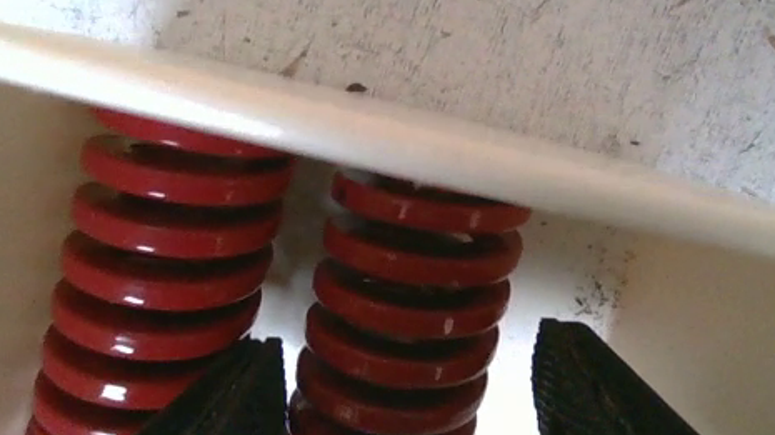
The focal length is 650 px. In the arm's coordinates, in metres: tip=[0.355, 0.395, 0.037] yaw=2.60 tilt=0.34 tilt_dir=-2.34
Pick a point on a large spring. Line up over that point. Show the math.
Large spring: at (402, 332)
Going straight down, the gripper lands at: (398, 360)
Error right in the image ≈ 0.000 m
Error up in the image ≈ 0.007 m
Image right, in the arm's axes = (cos(yaw), sin(yaw)) = (cos(2.60), sin(2.60)) = (-0.857, 0.516)
Image up, in the arm's axes = (-sin(yaw), cos(yaw)) = (-0.516, -0.857)
Move = error right × image right + error up × image up = 0.000 × (-0.857, 0.516) + 0.007 × (-0.516, -0.857) = (-0.004, -0.006) m
Goal = tip + move = (0.355, 0.395) + (-0.004, -0.006) = (0.351, 0.389) m
Distance to move = √((-0.004)² + (-0.006)²) = 0.007 m
Already lined up (within 0.02 m)? 0.007 < 0.02, so yes
